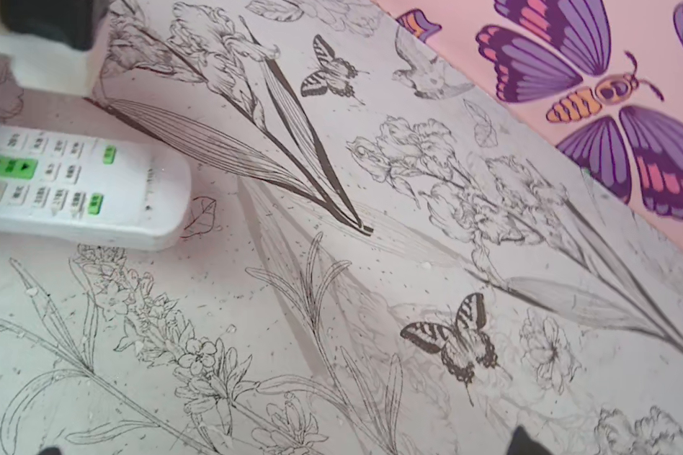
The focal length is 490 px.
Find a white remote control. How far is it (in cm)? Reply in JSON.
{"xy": [9, 179], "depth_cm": 23.5}
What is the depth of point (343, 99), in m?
0.477
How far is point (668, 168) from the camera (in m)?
0.534
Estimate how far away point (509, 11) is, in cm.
55.0
